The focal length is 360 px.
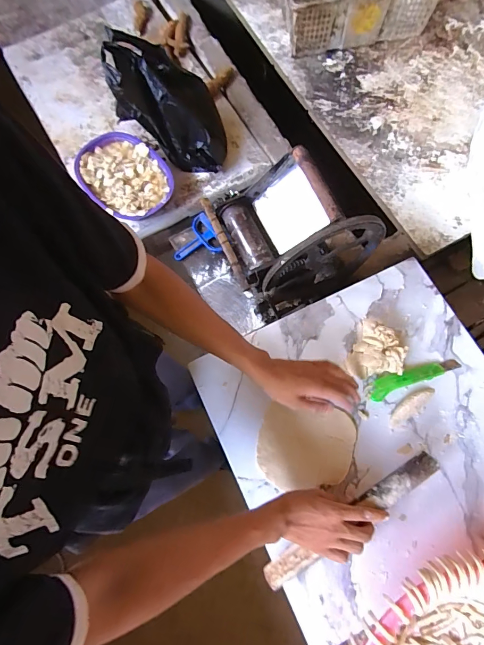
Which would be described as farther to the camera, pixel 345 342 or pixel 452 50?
pixel 452 50

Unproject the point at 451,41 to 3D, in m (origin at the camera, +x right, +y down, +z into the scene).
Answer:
(0.689, -0.918, 1.175)

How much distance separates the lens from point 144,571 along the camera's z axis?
35.8cm

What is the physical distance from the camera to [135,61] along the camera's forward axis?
0.88 meters

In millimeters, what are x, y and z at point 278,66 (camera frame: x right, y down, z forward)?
(121, -818, 1171)

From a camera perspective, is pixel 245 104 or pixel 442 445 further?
pixel 245 104

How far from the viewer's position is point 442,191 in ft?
3.29

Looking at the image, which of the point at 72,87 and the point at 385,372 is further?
the point at 72,87

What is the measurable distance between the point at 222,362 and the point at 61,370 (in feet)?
1.15

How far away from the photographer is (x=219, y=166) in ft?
3.48

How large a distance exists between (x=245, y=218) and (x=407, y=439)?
516 mm

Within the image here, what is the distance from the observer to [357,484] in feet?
1.87

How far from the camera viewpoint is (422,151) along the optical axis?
1.04 m

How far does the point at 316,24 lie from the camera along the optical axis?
1098 millimetres

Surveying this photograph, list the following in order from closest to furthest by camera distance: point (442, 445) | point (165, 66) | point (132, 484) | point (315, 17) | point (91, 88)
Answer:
point (132, 484) → point (442, 445) → point (165, 66) → point (315, 17) → point (91, 88)

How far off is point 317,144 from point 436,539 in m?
1.05

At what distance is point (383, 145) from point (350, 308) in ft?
2.16

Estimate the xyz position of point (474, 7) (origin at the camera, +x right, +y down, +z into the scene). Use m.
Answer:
(0.794, -1.068, 1.221)

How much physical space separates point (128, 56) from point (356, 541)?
1098mm

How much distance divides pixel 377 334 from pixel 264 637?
1406mm

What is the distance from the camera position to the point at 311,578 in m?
0.54

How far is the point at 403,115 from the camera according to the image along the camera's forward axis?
1088mm

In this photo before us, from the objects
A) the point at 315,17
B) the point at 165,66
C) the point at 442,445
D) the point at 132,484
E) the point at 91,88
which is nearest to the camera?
the point at 132,484
